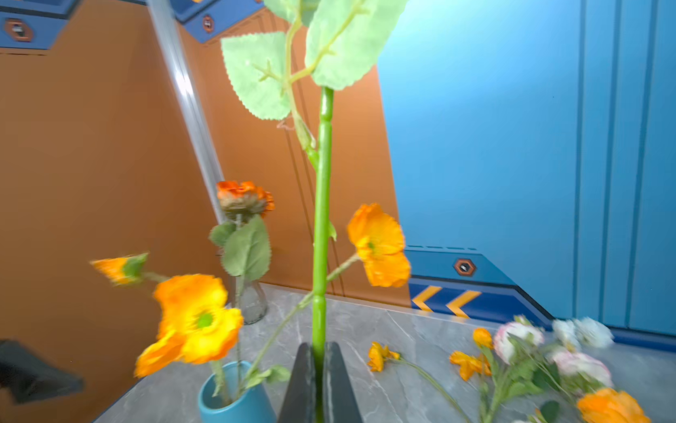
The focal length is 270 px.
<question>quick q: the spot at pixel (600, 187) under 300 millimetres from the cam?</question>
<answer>no</answer>
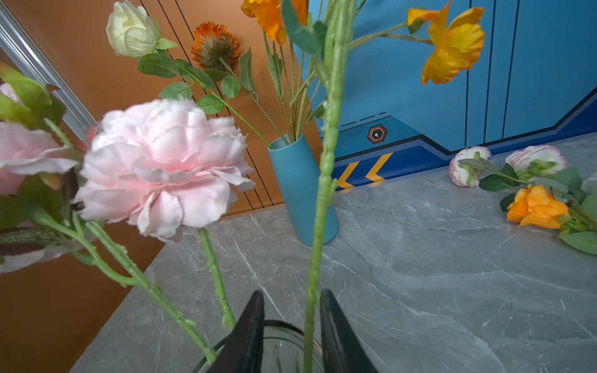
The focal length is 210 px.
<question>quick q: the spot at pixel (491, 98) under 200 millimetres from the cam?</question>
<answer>no</answer>
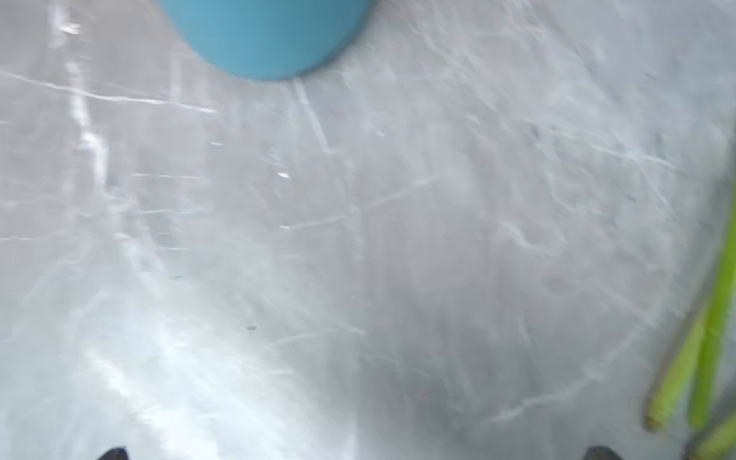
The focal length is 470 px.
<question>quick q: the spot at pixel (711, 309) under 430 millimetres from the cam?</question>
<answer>yes</answer>
